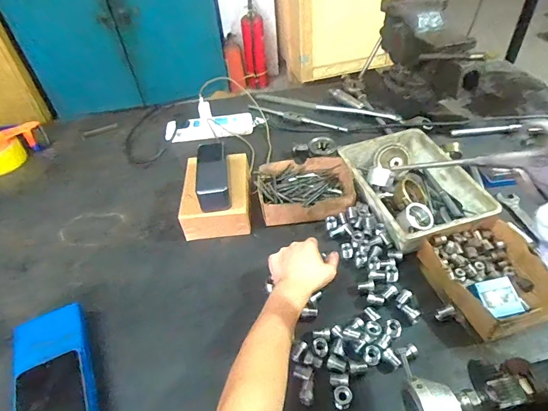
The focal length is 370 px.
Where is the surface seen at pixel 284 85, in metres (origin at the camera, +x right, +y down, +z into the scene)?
(0.072, -0.797, 2.452)

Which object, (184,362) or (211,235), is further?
(211,235)

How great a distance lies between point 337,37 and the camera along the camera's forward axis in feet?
6.542

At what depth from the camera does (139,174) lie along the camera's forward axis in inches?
32.75

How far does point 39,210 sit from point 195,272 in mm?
408

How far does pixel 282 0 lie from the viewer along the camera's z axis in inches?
85.56

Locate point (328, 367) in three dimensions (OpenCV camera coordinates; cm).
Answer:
(6.9, 20.6, 46.7)

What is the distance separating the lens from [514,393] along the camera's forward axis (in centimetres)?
29.2

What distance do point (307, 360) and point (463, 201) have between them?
0.389 m

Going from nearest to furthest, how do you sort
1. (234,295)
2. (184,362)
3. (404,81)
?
(184,362)
(234,295)
(404,81)

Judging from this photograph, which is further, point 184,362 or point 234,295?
point 234,295

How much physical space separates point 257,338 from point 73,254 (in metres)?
0.455

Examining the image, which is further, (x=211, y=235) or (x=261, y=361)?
(x=211, y=235)

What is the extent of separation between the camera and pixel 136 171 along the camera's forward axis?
84.4cm

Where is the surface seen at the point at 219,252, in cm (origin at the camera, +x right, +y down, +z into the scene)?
(-9.6, 8.2, 64.7)

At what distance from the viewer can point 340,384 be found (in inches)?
17.62

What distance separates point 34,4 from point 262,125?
184.7 centimetres

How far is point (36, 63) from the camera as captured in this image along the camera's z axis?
2.156 metres

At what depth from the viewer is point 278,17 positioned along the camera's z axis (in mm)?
2300

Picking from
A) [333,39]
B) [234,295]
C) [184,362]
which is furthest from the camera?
[333,39]

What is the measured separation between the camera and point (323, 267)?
527 millimetres

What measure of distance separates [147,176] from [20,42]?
75.14 inches

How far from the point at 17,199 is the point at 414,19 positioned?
40.87 inches
